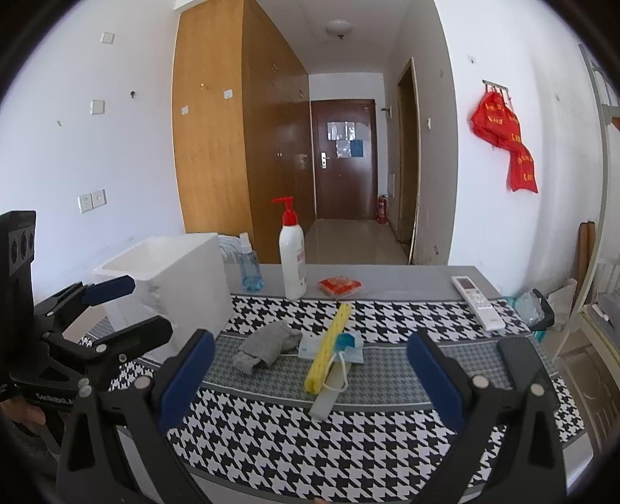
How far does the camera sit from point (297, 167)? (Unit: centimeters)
Approx. 271.6 cm.
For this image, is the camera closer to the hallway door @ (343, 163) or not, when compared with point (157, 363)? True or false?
False.
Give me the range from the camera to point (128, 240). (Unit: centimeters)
Approx. 110.7 cm.
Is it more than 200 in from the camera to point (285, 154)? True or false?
False.
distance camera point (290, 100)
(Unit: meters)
Approx. 2.223 m.
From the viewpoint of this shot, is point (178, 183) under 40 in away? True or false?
False.
